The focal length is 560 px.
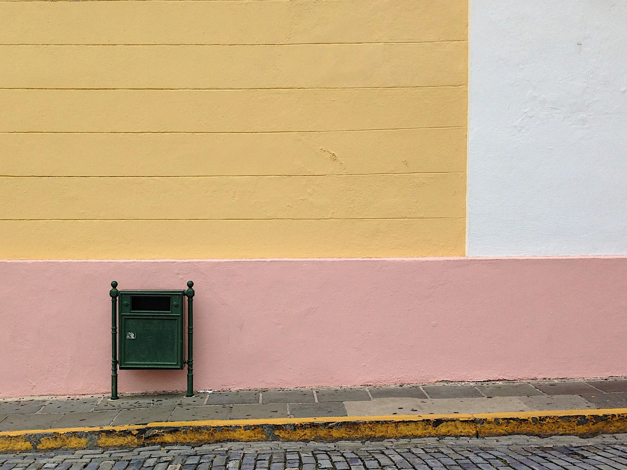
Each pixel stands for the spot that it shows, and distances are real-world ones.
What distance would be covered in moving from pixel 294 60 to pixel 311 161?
1.06m

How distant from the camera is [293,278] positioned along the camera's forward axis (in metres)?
5.73

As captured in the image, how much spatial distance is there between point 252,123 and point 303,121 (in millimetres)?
537

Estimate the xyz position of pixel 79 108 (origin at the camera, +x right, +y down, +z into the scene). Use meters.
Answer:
(-2.41, -1.31, 5.73)

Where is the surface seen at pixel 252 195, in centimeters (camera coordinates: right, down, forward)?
(-63, -41, 582)

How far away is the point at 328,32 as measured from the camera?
586 cm

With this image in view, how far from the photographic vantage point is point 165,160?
227 inches

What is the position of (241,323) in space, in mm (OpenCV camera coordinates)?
(-734, 901, 5720)

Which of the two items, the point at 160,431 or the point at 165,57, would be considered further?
the point at 165,57

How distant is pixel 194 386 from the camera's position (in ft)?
18.7

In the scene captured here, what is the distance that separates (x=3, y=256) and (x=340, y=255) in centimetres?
347

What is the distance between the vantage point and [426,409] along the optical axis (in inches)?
197

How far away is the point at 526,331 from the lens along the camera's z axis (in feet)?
19.3

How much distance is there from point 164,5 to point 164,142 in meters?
1.42

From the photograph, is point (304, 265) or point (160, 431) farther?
point (304, 265)

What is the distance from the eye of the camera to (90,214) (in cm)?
572

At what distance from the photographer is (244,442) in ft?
15.3

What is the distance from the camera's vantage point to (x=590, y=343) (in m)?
5.90

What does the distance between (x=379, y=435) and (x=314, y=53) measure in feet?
12.4

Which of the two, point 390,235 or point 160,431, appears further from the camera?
point 390,235

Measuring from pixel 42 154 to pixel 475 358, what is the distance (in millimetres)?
4943
